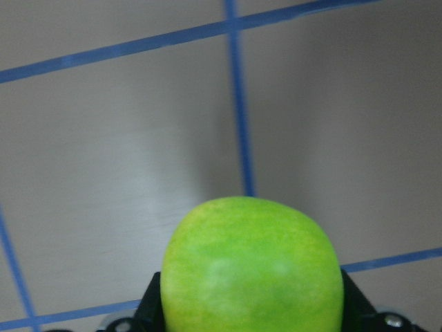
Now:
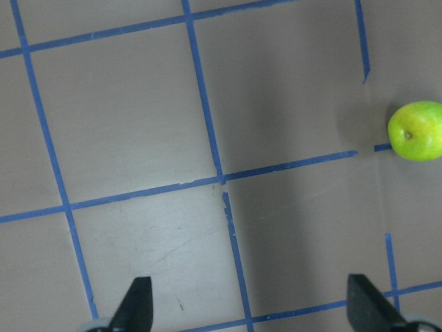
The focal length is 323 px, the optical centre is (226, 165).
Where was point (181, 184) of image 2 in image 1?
hidden
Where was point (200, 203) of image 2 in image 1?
hidden
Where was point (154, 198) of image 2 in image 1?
hidden
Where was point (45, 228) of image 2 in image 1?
out of view
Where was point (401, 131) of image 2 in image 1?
out of view
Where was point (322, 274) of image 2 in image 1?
out of view
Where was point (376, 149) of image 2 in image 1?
out of view
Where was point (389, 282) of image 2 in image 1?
out of view
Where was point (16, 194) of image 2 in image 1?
out of view
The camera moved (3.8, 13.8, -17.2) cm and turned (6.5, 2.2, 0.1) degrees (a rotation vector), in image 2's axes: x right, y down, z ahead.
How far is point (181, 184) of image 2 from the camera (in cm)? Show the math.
In image 1: hidden, so can't triangulate
Depth by eye ≈ 48.9 cm
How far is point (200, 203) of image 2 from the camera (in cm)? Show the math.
In image 1: hidden, so can't triangulate
Depth by eye ≈ 49.4 cm
